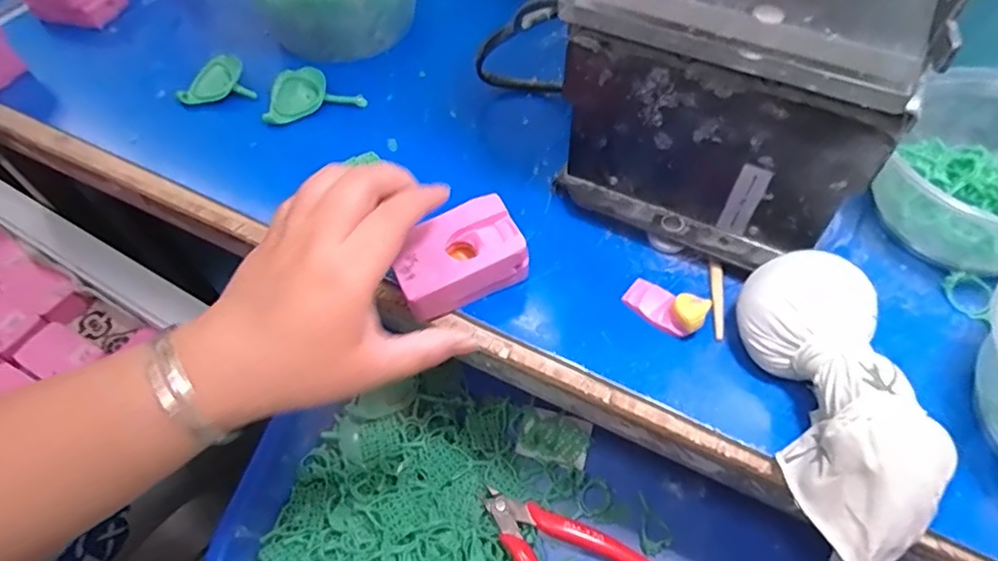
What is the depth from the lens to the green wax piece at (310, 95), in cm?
44.1
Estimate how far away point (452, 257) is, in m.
0.315
